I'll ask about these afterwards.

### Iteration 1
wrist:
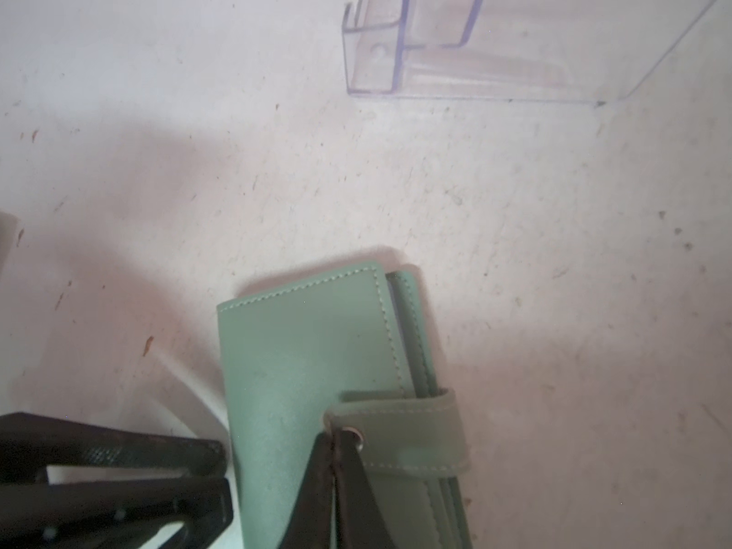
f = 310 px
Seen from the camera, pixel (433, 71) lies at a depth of 0.131 m.
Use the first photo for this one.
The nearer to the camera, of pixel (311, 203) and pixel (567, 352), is pixel (567, 352).

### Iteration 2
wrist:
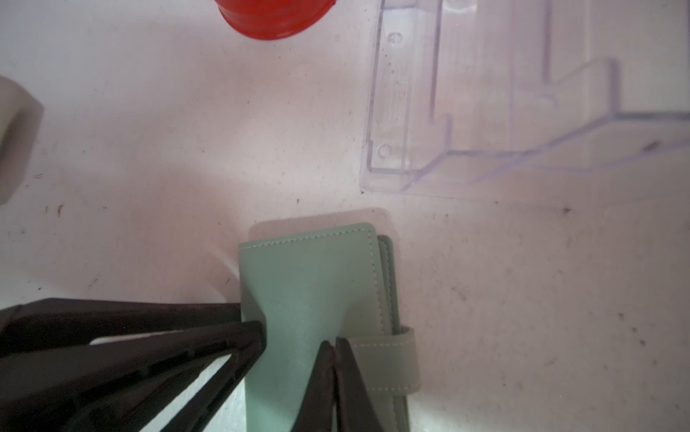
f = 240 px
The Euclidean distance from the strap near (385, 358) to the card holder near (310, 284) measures 0.043 m.
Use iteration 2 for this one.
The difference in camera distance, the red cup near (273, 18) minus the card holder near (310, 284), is 0.025 m.
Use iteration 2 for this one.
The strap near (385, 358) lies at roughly 0.101 m from the camera.
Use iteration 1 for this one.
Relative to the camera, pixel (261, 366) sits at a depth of 0.109 m.
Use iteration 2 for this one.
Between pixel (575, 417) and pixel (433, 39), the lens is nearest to pixel (575, 417).
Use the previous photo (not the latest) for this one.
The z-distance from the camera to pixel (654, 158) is 0.114 m.
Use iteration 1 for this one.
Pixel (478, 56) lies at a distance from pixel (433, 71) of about 0.017 m.
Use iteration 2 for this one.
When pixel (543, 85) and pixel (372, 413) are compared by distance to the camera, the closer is pixel (372, 413).
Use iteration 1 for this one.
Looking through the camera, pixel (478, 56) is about 0.129 m away.
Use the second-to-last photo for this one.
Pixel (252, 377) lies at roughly 0.109 m from the camera.
